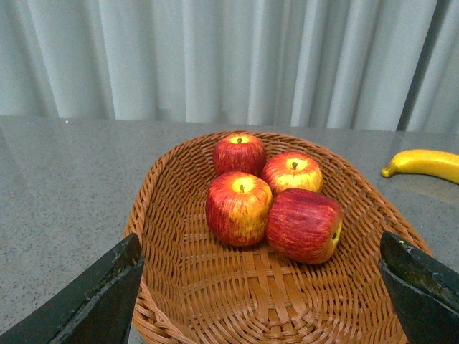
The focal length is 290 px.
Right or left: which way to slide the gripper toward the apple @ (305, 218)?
right

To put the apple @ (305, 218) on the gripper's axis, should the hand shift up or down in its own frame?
down

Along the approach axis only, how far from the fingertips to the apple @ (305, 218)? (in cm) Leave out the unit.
11.5

